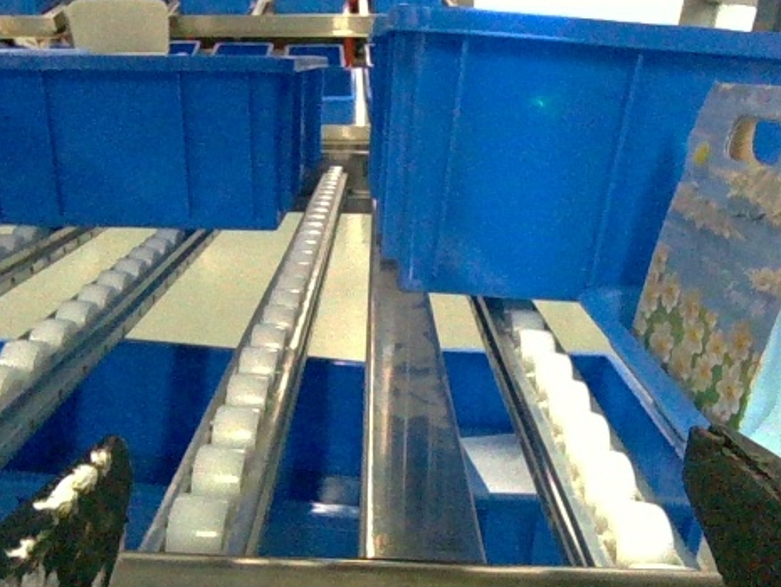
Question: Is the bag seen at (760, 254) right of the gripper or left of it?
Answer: right

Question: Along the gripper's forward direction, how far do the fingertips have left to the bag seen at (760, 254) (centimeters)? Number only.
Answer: 17.6

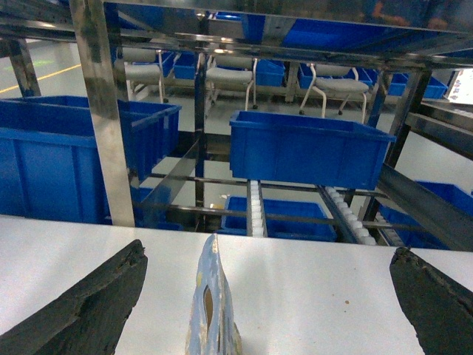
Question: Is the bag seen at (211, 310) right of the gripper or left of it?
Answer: left

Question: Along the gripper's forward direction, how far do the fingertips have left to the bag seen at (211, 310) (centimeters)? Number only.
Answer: 5.8

